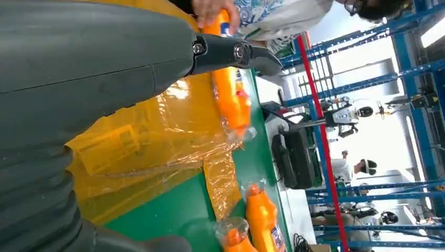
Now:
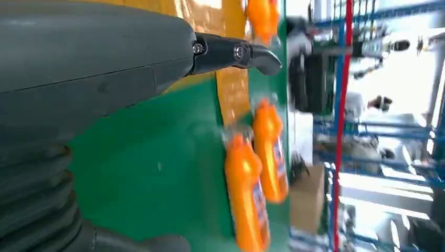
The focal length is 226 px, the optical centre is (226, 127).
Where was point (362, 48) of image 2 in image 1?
[333, 117]
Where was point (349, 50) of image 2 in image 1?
[322, 121]
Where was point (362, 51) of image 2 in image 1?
[334, 120]
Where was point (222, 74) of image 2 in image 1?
[209, 167]
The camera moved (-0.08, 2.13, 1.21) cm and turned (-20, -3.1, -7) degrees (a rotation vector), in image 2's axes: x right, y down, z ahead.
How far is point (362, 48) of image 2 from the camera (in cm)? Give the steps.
Match in image 1: (333, 117)
Lens distortion: small
Without the rotation = (333, 117) rotated by (20, 3.1, 7) degrees = (362, 48)
Shift in x = 362 - 362 = 0 px, too small to triangulate
Depth by eye ≈ 291.2 cm
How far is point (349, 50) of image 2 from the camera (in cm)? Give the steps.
Match in image 1: (322, 121)
Lens distortion: small
Without the rotation = (322, 121) rotated by (20, 3.1, 7) degrees = (349, 51)
Shift in y = 51 - 50 = 1 px, too small to triangulate
Depth by eye ≈ 191.3 cm
